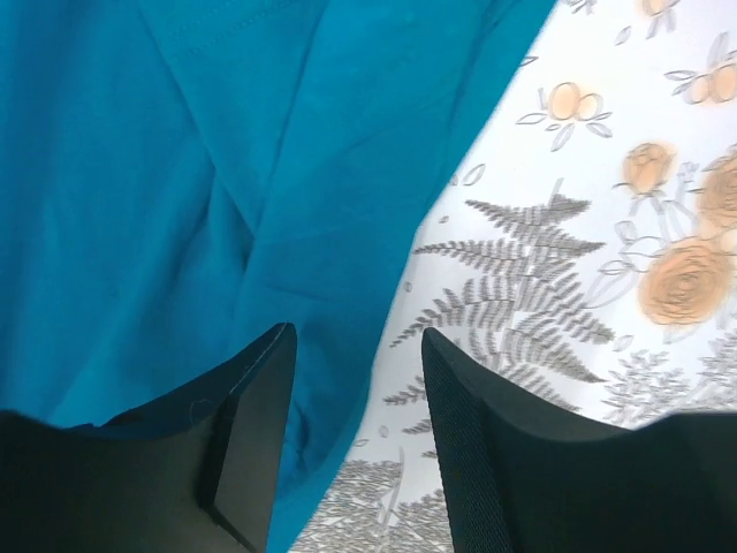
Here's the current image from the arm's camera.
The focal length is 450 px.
Find the distance between the spot at 375,331 and the camera. Give it in centimeters. Roughly is fine.
=> 18
How far away does the spot at 119,320 sit from the point where this was shot? Give it in centimeters. Roughly is fine.
=> 18
the spot at 486,504 or the spot at 228,142 nearer to camera
=> spot at 486,504
How far away from the viewer does the spot at 263,157 sit? Give it in centimeters. Roughly is fine.
=> 15
Can you tell how far the spot at 120,154 is from the camera? Give it in centimeters. Roughly is fine.
=> 16
What depth does the camera see the spot at 405,301 at? Give it in centimeters. Roughly is fine.
=> 19
